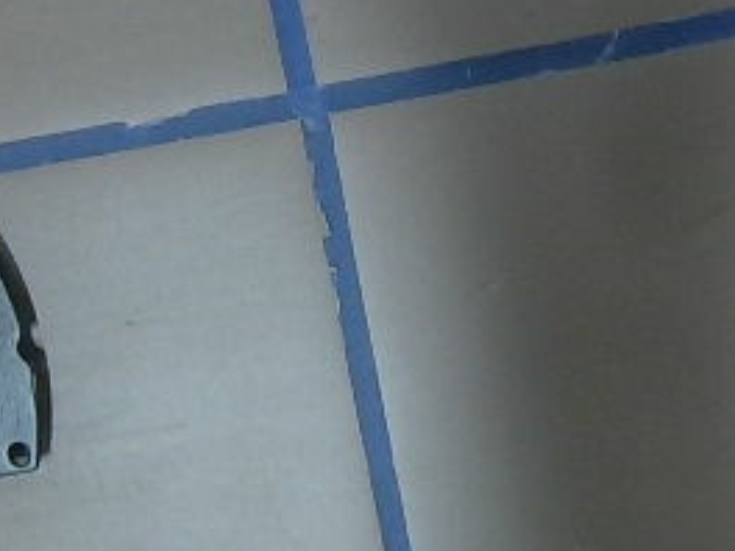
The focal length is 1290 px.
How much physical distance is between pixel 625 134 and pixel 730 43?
0.046 meters

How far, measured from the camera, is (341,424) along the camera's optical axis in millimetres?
463

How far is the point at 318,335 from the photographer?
459 mm

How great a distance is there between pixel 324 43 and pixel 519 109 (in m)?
0.069

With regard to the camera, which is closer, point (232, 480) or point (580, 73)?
point (580, 73)

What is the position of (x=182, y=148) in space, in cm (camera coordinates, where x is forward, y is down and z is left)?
(45.1, -4.3, 6.3)

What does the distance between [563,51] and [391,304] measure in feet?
0.343

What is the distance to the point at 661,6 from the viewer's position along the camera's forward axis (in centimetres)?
43.5

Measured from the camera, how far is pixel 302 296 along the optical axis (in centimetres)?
45.7

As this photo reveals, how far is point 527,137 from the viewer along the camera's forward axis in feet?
1.458

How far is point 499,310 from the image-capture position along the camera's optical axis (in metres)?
0.454

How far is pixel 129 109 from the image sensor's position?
45.1cm

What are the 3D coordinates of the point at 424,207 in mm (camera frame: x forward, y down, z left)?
(450, -23, -20)

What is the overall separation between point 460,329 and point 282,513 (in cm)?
9.5

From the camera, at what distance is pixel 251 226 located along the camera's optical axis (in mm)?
454

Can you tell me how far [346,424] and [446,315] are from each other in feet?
0.176

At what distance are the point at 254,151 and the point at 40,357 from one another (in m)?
0.106

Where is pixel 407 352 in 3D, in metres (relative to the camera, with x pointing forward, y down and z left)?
(0.458, 0.027, -0.014)

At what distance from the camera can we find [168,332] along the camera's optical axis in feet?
1.514
